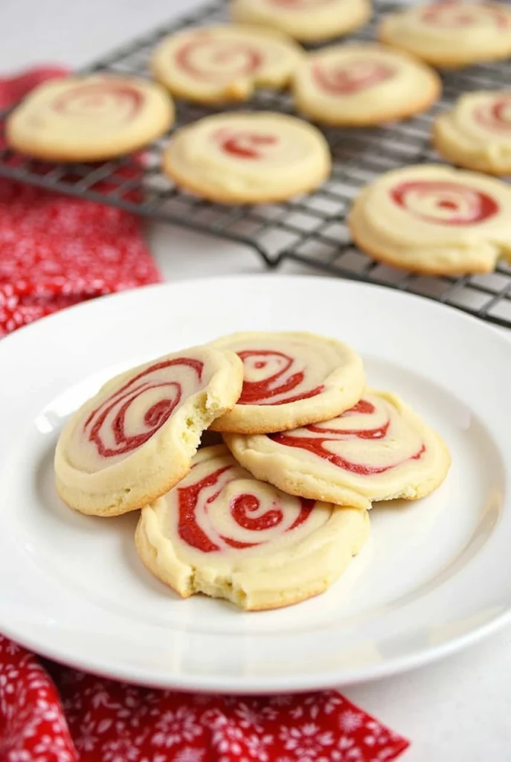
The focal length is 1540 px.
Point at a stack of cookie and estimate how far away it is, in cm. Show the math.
Location: (259, 469)
Edge pixels: (55, 469), (448, 457)
Size in pixels = √((448 - 55)² + (469 - 457)²) = 393 px
True size ≈ 13.2 cm
Distance from the camera = focal length × true size / size in pixels = 1540 × 13.2 / 393 = 51.7 cm
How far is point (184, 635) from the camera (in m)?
0.47
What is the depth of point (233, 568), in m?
0.49
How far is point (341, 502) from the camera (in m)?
0.50
